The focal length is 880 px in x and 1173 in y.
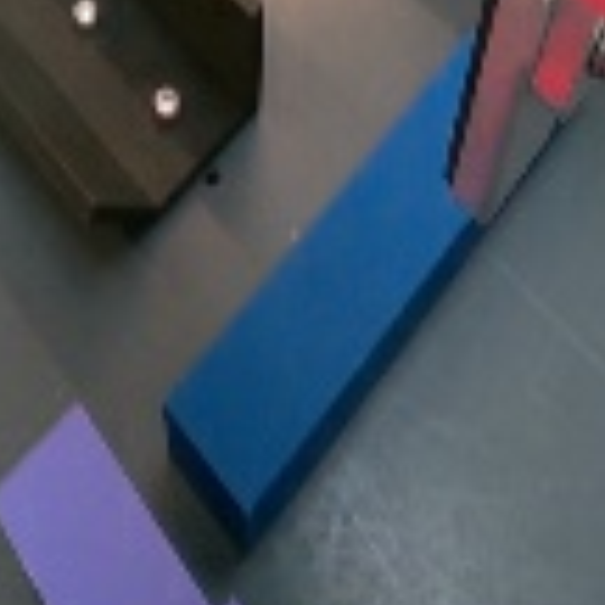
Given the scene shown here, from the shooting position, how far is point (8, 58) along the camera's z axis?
32.9 cm

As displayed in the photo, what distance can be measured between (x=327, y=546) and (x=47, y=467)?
0.103m

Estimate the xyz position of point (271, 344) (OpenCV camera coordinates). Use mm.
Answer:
(-10, 9, 279)

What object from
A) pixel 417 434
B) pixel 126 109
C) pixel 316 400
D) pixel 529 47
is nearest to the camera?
pixel 529 47

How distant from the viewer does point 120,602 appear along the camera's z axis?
219 millimetres

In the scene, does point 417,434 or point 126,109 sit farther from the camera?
point 126,109

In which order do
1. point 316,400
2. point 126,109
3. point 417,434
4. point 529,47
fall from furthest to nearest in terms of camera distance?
point 126,109, point 417,434, point 316,400, point 529,47

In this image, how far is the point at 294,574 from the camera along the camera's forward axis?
292 millimetres

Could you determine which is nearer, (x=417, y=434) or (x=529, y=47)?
(x=529, y=47)

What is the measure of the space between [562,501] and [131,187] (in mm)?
172

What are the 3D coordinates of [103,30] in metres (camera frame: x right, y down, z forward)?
(-0.083, -0.085, 0.355)

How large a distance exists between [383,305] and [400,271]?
0.011 m

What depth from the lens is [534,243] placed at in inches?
13.36

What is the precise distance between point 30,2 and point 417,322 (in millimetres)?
190

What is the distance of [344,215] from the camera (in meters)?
0.296

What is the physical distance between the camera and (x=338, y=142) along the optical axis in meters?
0.350

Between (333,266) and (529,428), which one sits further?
(529,428)

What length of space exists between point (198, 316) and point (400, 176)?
0.082 meters

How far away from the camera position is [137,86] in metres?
0.346

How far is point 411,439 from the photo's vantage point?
0.310m

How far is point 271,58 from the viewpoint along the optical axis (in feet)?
1.191

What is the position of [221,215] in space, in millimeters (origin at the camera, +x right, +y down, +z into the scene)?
(-31, -25, 335)

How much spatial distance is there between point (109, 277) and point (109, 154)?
0.036 meters
